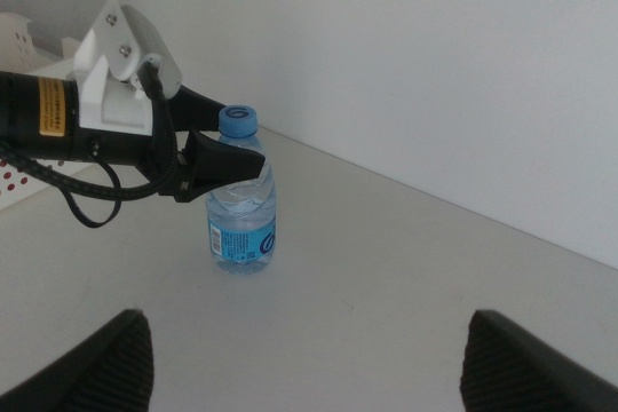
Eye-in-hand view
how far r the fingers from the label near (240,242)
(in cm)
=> 35.2 centimetres
